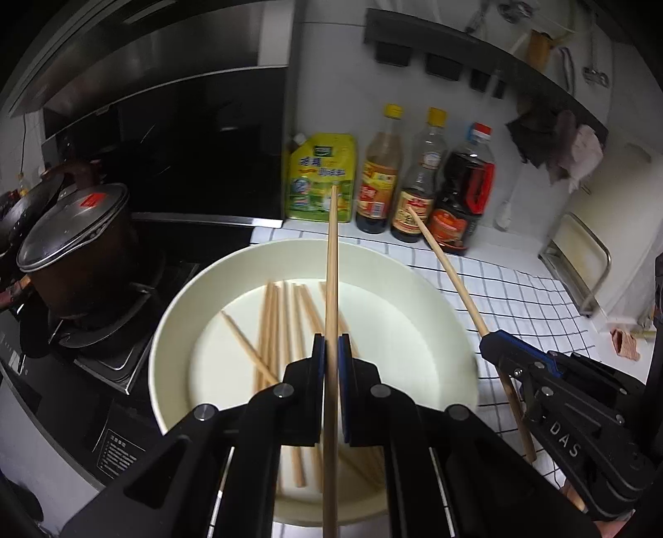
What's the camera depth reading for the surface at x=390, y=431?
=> 6.0 centimetres
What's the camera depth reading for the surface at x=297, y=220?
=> 48.8 centimetres
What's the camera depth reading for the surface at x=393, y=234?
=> 47.7 centimetres
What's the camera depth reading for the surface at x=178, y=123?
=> 34.0 centimetres
